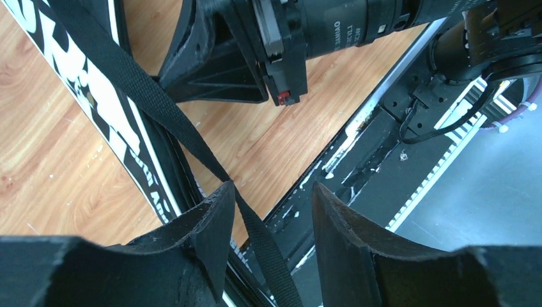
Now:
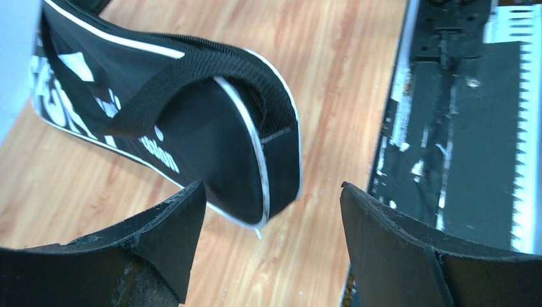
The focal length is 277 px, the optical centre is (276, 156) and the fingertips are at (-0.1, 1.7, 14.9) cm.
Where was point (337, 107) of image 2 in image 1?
[299, 111]
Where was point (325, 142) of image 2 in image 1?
[274, 139]
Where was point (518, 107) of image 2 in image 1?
[416, 189]
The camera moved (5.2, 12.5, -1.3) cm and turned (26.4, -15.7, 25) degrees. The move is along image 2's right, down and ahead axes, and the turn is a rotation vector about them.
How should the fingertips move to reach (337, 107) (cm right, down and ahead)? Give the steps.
Same point in image 1: (299, 111)
Lens distortion: small
Corrected for the turn = (299, 111) rotated by (-26.4, 15.7, -25) degrees = (385, 215)
Disparity in y = 215 - 107 = 108 px
Pixels from centre = 215 - 156 = 59 px
Depth = (focal length * move down - pixels from centre * move ahead) / disparity = (277 * 12.5 - 59 * (-1.3)) / 108 = (3462.5 - (-76.7)) / 108 = 3539.2 / 108 = 32.8 cm
Right of the camera = (x - centre x) * depth / focal length = (337 - 276) * 32.8 / 277 = 7.2 cm
Down from the camera = (y - centre y) * depth / focal length = (107 - 156) * 32.8 / 277 = -5.8 cm
Offset = (right, down, depth) - fingertips = (7.2, -5.8, 32.8) - (-0.1, 1.7, 14.9) = (7.3, -7.5, 17.9) cm
Between the fingers? no
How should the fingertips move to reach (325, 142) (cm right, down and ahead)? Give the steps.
Same point in image 1: (274, 139)
Lens distortion: small
Corrected for the turn = (274, 139) rotated by (-26.4, 15.7, -25) degrees = (376, 256)
Disparity in y = 256 - 142 = 114 px
Pixels from centre = 256 - 156 = 100 px
Depth = (focal length * move down - pixels from centre * move ahead) / disparity = (277 * 12.5 - 100 * (-1.3)) / 114 = (3462.5 - (-130)) / 114 = 3592.5 / 114 = 31.5 cm
Right of the camera = (x - centre x) * depth / focal length = (325 - 276) * 31.5 / 277 = 5.6 cm
Down from the camera = (y - centre y) * depth / focal length = (142 - 156) * 31.5 / 277 = -1.6 cm
Offset = (right, down, depth) - fingertips = (5.6, -1.6, 31.5) - (-0.1, 1.7, 14.9) = (5.7, -3.3, 16.6) cm
Between the fingers? no
